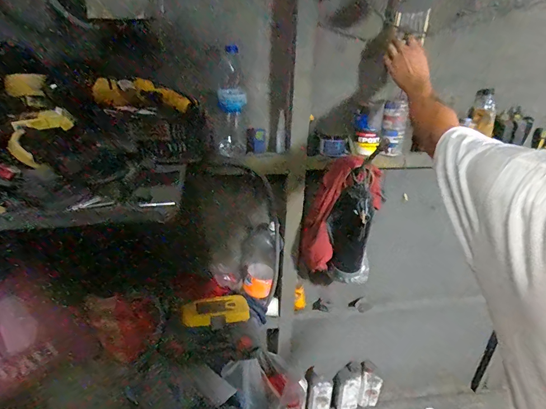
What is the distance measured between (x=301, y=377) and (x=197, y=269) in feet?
2.027

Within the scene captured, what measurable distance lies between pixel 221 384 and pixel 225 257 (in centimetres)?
42.1

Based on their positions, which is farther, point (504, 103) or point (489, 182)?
point (504, 103)

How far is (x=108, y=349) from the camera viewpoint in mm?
881

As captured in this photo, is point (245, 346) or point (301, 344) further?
point (301, 344)

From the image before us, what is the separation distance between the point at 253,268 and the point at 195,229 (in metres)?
0.248

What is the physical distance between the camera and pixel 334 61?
0.834 meters

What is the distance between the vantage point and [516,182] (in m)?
0.386

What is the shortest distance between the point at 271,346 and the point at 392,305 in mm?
459

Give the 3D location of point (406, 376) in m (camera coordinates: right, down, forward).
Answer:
(0.522, 0.675, 1.325)

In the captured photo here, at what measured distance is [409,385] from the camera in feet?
4.379

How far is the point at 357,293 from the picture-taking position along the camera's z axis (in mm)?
1174

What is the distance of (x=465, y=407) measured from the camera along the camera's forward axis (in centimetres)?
135.2

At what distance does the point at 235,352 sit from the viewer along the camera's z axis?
946 mm

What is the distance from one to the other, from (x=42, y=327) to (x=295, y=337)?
0.749 m

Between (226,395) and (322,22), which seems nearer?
(322,22)

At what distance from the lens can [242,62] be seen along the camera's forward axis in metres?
0.797

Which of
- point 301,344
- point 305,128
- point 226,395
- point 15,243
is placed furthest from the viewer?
point 301,344

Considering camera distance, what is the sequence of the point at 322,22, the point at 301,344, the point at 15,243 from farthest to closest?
the point at 301,344 → the point at 322,22 → the point at 15,243

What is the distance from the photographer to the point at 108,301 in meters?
0.841

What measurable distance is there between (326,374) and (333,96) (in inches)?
39.37

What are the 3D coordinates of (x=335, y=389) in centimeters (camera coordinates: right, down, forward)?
(24.0, 70.6, 129.2)

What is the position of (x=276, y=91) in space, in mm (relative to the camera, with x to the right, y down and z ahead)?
(8, -284, 852)
